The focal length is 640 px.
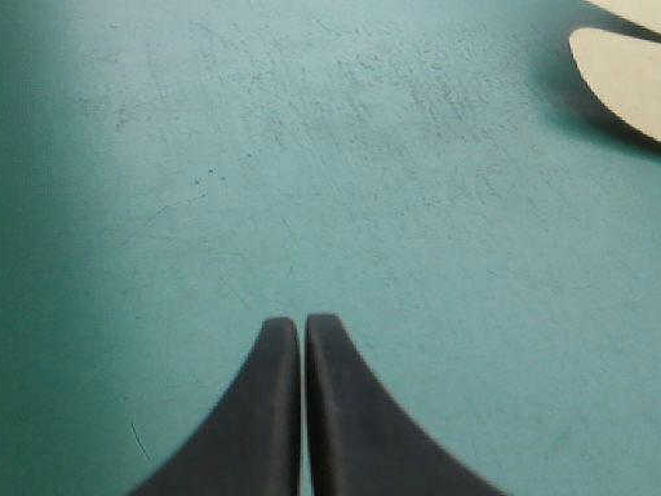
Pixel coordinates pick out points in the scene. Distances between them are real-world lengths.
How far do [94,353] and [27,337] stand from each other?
0.113 feet

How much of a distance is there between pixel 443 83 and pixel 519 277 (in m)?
0.195

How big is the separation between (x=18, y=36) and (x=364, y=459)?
0.511m

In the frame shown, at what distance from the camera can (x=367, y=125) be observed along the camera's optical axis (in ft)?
1.485

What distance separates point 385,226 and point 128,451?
189 millimetres

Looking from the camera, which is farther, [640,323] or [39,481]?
[640,323]

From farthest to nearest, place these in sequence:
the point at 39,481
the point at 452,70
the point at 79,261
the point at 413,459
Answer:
the point at 452,70 → the point at 79,261 → the point at 39,481 → the point at 413,459

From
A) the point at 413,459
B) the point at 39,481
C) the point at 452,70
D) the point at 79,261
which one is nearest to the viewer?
the point at 413,459

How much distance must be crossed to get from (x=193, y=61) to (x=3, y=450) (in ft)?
1.031

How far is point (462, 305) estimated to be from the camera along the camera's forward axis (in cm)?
35.2

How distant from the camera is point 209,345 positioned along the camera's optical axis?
31.7 cm

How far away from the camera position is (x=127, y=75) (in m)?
0.463

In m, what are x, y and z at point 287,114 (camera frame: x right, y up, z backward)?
(-0.031, 0.096, -0.452)

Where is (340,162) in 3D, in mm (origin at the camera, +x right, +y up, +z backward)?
(7, 57, -422)

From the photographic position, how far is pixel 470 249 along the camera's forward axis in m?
0.381

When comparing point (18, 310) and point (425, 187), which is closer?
point (18, 310)

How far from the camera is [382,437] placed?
0.079 m

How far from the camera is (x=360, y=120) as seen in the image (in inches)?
17.93

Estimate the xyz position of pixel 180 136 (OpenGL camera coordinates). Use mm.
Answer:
(-102, 75, -423)

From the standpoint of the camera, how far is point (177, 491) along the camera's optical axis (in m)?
0.068

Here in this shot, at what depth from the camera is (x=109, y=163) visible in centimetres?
39.7

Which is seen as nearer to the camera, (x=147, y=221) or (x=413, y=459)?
(x=413, y=459)
